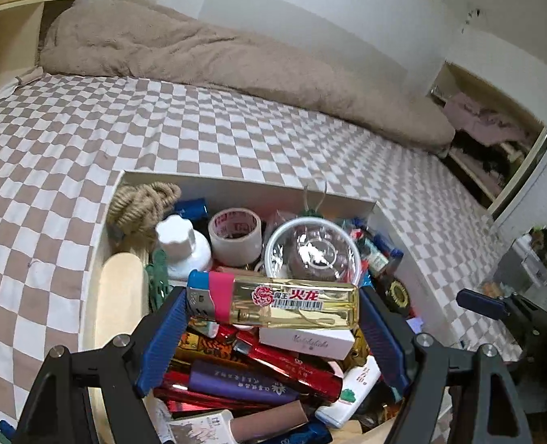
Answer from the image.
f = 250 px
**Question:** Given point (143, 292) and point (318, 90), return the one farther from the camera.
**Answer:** That would be point (318, 90).

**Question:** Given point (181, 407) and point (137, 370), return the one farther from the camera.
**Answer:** That would be point (181, 407).

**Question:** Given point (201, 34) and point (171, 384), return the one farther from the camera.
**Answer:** That would be point (201, 34).

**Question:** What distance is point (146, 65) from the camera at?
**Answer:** That's 586 millimeters.

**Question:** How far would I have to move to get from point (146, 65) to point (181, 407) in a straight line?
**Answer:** Just about 837 millimeters.

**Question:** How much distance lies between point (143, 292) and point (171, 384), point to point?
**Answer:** They're about 61 millimeters apart.

